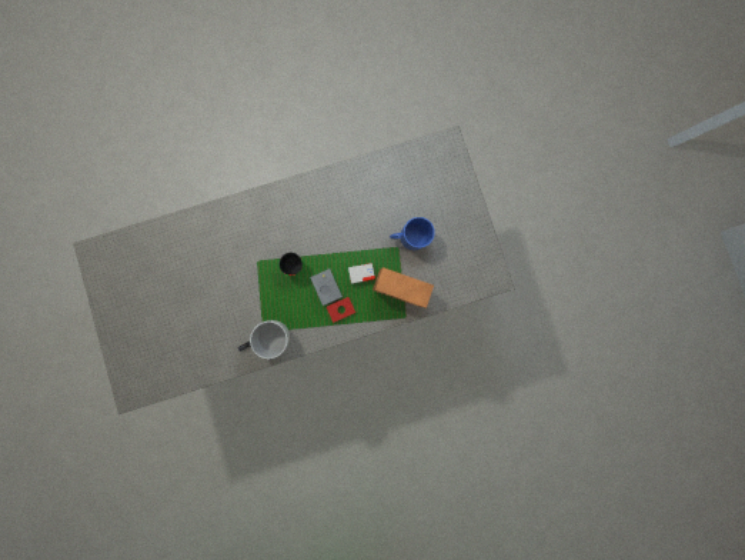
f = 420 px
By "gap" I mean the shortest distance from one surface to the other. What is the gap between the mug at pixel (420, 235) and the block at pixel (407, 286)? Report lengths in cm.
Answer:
8.2
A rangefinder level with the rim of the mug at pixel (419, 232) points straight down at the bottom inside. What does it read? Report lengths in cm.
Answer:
8.0
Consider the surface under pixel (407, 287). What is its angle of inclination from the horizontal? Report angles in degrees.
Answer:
0
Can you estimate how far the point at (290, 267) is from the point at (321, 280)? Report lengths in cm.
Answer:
10.0
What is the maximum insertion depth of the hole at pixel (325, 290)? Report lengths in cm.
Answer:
0.8
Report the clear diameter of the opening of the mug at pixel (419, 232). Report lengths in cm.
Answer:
7.8
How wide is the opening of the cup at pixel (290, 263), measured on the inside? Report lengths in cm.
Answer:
6.1
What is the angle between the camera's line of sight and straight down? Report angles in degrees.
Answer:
4
